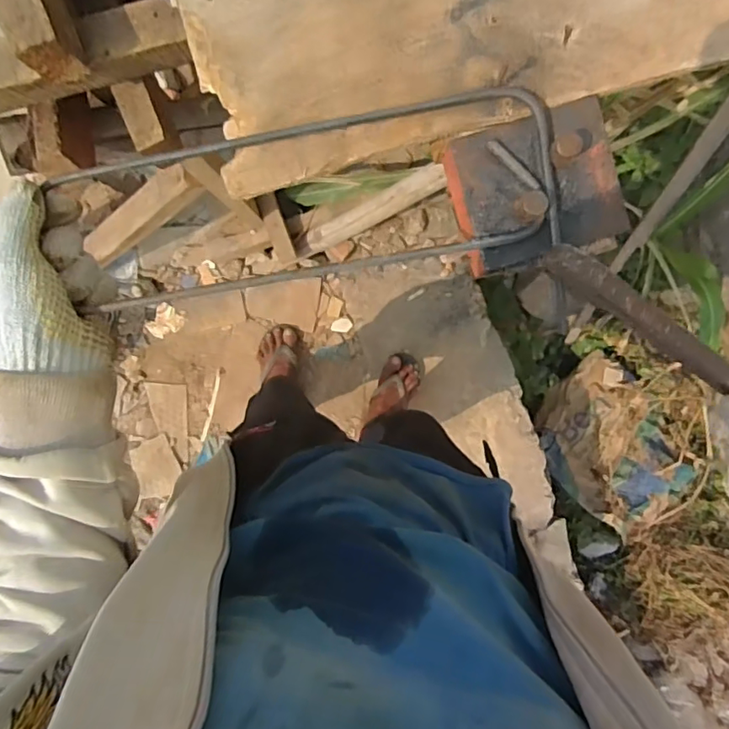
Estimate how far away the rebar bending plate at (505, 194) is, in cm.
35.4
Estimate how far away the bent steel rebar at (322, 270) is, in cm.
36.9
